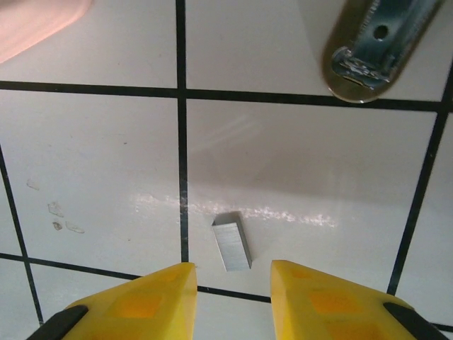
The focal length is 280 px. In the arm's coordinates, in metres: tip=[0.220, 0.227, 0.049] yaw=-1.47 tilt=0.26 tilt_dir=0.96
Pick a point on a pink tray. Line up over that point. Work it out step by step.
Pink tray: at (29, 21)
Where the gripper would land: (248, 222)
Offset right in the image ≈ -0.092 m
Offset up in the image ≈ 0.090 m
Image right, in the arm's axes = (cos(yaw), sin(yaw)) = (cos(-1.47), sin(-1.47)) = (0.101, -0.995)
Image up, in the arm's axes = (-sin(yaw), cos(yaw)) = (0.995, 0.101)
Move = offset right × image right + offset up × image up = -0.092 × (0.101, -0.995) + 0.090 × (0.995, 0.101) = (0.080, 0.101) m
Goal = tip + move = (0.220, 0.227) + (0.080, 0.101) = (0.300, 0.328) m
Length of the move = √(0.080² + 0.101²) = 0.129 m
Lined up already (within 0.02 m)? 0.129 ≥ 0.02, so no
